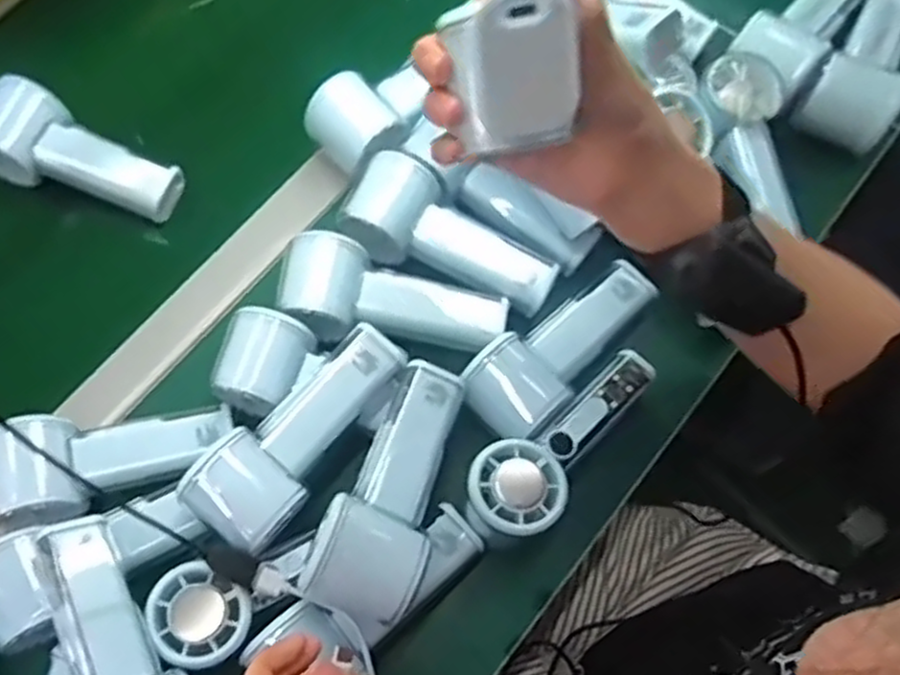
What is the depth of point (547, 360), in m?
0.466
